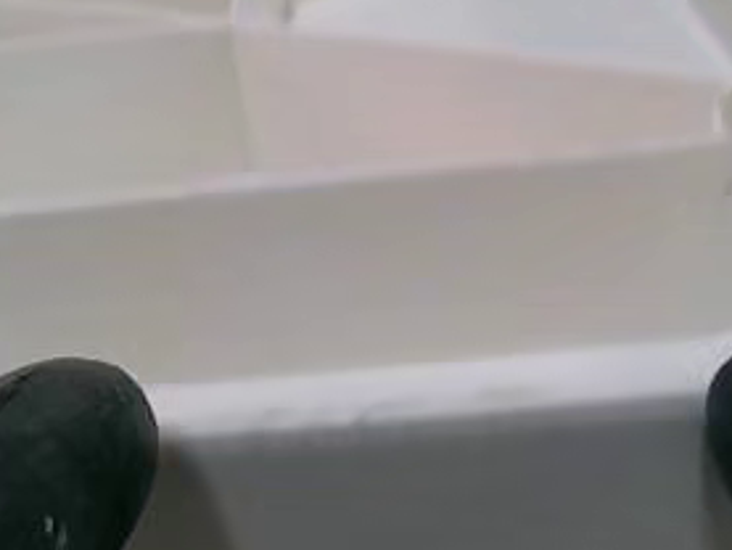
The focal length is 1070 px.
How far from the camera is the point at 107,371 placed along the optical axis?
98 millimetres

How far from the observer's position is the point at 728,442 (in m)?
0.10

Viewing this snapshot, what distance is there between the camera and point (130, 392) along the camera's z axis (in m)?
0.10

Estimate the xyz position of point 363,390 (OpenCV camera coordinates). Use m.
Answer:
(0.000, 0.012, 0.113)

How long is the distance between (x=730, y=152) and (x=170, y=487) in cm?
8.0

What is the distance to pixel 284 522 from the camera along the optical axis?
0.12 meters

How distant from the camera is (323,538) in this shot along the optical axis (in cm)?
11.7

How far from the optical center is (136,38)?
0.21 m

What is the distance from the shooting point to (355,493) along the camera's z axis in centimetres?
11.3

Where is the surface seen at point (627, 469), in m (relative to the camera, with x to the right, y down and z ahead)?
(0.027, 0.020, 0.110)

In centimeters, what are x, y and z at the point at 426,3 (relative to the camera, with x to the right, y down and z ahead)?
(1.6, -7.1, 27.9)

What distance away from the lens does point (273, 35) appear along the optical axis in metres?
0.20

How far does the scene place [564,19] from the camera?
259mm
